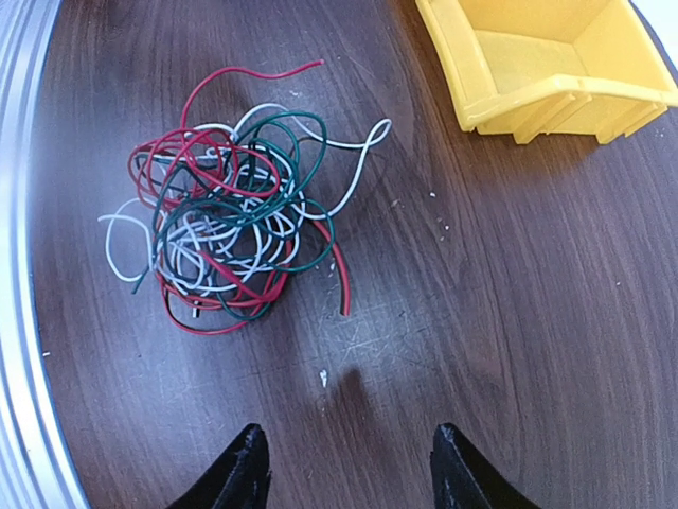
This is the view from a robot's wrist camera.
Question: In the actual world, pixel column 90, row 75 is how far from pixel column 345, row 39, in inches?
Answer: 8.0 inches

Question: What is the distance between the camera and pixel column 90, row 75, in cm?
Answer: 21.1 centimetres

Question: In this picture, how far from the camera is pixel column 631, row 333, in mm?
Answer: 208 millimetres

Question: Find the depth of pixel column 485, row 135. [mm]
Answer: 225 millimetres

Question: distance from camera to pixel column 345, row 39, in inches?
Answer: 9.1 inches

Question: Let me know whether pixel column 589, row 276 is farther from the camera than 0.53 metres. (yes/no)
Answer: no

